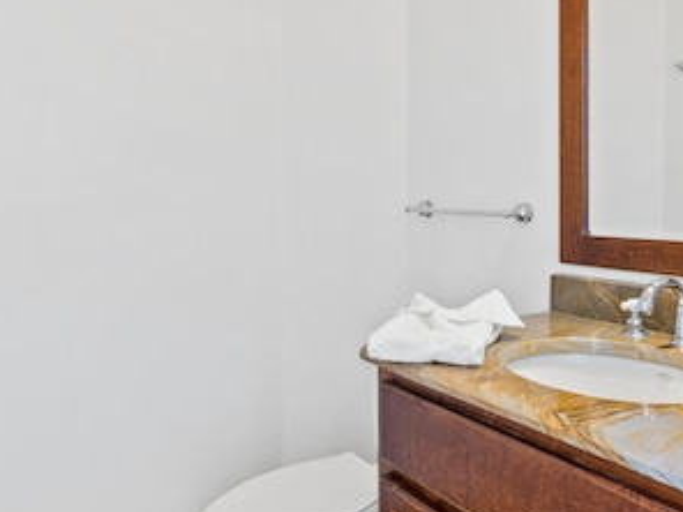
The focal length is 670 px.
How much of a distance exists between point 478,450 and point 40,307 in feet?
4.49

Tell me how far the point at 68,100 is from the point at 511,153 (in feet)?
3.91

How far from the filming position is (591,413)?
84 centimetres

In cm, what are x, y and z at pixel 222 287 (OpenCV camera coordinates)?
(-34, 9, 217)

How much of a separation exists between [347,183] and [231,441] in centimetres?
87

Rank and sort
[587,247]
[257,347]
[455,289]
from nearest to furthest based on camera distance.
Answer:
[587,247]
[455,289]
[257,347]

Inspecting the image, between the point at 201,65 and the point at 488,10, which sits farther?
the point at 201,65

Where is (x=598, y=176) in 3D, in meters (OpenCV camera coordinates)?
(0.59, -0.18, 1.44)

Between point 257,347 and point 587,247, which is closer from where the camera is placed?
point 587,247

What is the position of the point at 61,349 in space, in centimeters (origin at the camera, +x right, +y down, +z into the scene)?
(-72, 24, 199)

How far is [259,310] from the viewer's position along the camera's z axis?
222cm

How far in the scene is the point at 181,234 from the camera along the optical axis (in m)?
2.10

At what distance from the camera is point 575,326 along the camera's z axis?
4.46ft

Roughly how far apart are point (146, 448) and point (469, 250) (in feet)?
3.59

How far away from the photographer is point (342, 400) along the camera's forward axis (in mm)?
2188

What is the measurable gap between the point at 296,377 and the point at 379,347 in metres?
1.11

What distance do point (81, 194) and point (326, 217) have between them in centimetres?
67

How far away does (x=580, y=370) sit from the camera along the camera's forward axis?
1241 millimetres

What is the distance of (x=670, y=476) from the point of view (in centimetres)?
69

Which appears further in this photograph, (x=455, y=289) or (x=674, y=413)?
(x=455, y=289)

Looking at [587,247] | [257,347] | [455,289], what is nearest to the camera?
[587,247]

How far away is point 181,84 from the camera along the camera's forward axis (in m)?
2.07

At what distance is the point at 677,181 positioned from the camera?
1.28 meters
